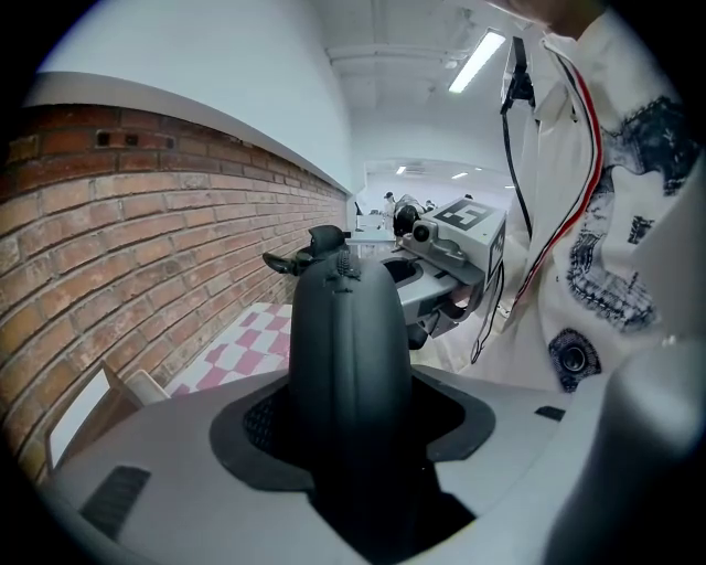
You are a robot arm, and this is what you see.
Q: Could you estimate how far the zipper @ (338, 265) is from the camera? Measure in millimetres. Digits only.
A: 96
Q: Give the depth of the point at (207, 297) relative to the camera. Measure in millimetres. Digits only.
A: 445
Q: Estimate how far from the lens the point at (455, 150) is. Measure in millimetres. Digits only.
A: 2039
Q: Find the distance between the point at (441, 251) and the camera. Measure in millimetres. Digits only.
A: 147
